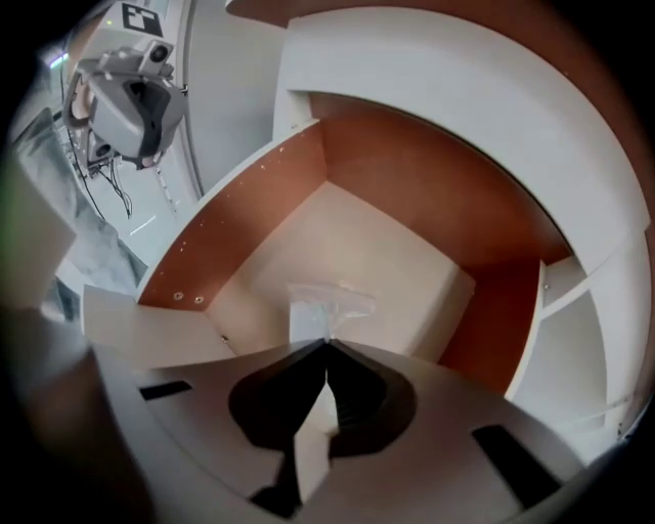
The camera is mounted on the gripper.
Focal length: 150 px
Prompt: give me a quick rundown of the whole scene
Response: A fisheye view shows a gripper with dark fingertips facing a white-edged compartment with reddish-brown inner walls. A clear, plastic-looking item with a white part is just beyond the fingertips. At upper left there's a grey device with a black-and-white square marker, with loose cables below it.

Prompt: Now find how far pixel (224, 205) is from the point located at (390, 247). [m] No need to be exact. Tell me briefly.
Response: 0.19 metres or so.

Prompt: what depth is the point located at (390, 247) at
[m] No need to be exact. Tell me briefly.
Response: 0.18 metres or so.

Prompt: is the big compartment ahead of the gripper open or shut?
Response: Open at the front

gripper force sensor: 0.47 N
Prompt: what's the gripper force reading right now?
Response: The gripper force sensor reads 0.47 N.

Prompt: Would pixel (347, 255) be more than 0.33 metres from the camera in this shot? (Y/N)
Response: N

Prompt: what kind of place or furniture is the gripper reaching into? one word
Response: Cabinet

